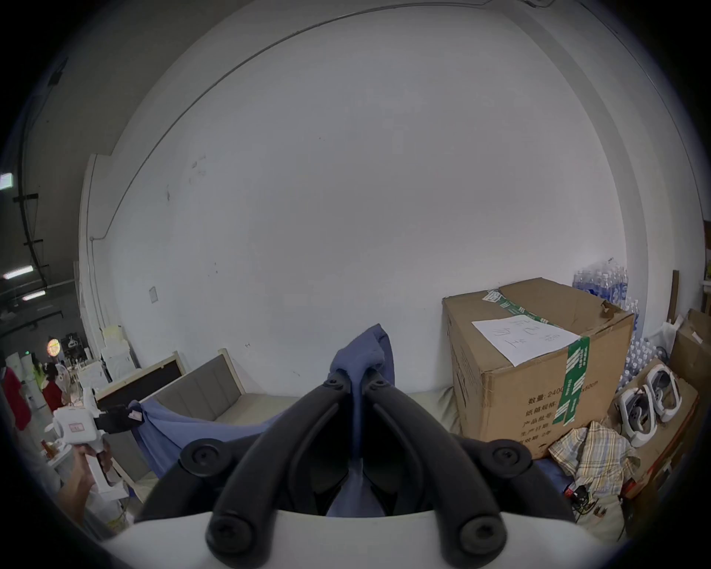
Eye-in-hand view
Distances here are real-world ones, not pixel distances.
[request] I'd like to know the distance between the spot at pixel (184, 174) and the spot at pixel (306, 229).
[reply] 135.4 centimeters.
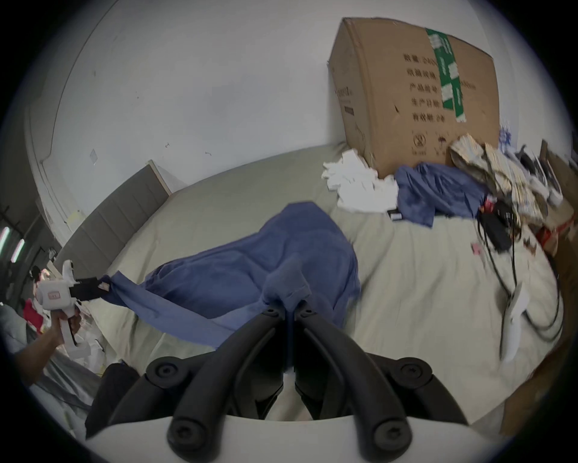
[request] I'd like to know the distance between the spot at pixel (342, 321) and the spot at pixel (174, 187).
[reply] 163.0 centimeters.
